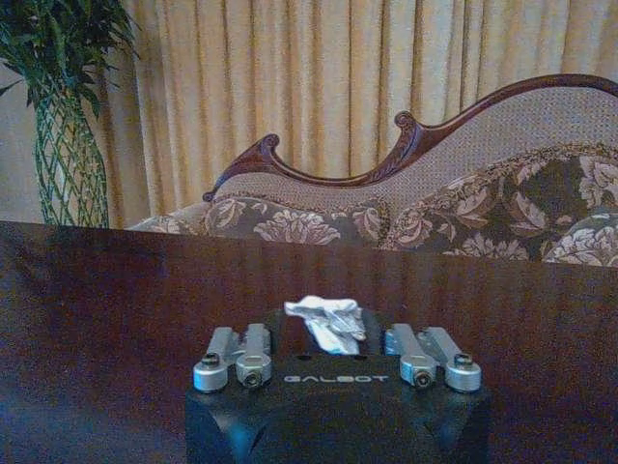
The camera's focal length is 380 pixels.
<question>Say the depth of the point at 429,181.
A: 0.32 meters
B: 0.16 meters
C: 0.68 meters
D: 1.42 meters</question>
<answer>D</answer>
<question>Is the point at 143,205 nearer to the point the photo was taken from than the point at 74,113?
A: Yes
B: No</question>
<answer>B</answer>
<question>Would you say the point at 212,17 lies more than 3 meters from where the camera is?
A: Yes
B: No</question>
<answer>B</answer>
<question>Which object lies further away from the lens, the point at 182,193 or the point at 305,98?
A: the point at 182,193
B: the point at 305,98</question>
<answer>A</answer>
